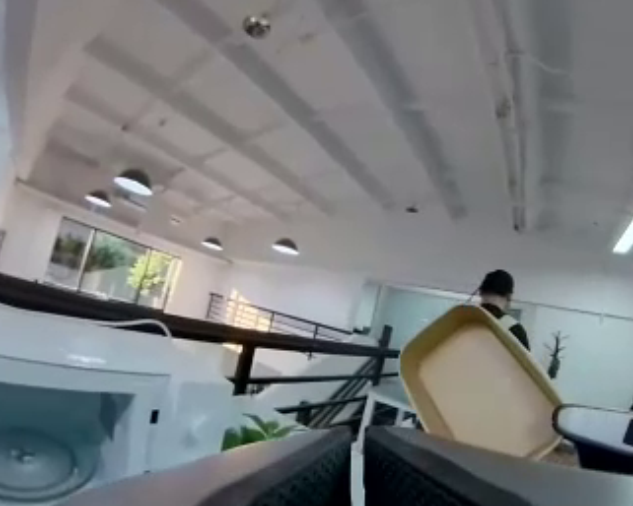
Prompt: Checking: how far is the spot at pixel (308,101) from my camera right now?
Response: roughly 3.81 m

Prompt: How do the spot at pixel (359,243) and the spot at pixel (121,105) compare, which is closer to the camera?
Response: the spot at pixel (121,105)

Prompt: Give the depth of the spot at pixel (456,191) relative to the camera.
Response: roughly 4.68 m

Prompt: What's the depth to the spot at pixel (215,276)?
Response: roughly 7.00 m

